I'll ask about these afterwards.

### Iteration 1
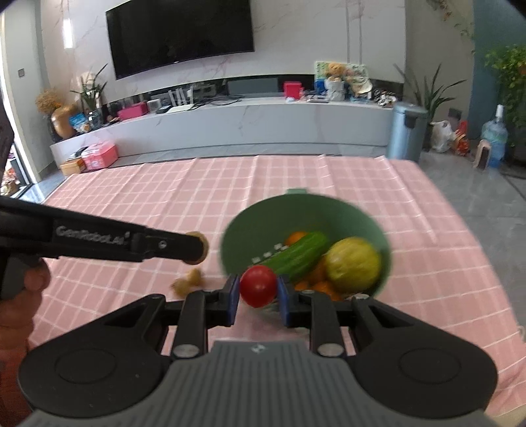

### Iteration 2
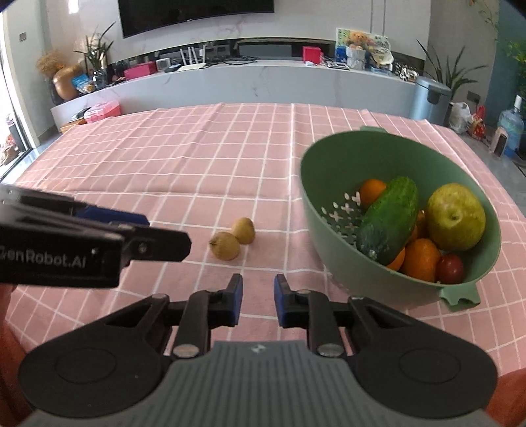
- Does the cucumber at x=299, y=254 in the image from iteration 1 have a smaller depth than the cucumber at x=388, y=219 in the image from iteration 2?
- nope
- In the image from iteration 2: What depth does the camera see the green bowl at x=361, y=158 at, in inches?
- about 10 inches
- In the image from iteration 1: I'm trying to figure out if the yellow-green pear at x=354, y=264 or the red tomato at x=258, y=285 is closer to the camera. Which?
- the red tomato
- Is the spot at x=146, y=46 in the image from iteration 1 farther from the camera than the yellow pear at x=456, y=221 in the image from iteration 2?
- yep
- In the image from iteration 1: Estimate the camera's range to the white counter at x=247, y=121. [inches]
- about 67 inches
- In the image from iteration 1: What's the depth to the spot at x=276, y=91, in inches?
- about 71 inches
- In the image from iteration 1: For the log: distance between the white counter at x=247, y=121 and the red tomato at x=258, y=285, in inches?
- about 68 inches
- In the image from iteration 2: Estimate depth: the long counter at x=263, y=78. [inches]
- about 58 inches
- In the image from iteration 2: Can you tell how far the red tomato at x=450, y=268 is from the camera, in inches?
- about 6 inches
